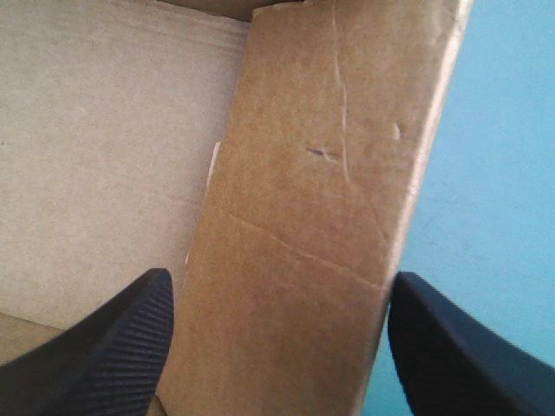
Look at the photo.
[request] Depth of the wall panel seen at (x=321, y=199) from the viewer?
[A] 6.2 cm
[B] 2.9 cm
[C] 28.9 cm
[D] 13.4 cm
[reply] D
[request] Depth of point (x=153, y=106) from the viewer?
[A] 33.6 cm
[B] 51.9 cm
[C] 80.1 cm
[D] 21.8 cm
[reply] D
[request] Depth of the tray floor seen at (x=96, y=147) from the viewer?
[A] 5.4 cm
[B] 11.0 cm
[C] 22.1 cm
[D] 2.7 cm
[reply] C
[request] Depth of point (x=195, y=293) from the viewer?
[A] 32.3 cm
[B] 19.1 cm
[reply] B
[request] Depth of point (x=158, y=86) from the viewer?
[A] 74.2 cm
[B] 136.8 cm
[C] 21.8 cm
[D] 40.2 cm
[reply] C
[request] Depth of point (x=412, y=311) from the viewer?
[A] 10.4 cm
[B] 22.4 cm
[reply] A
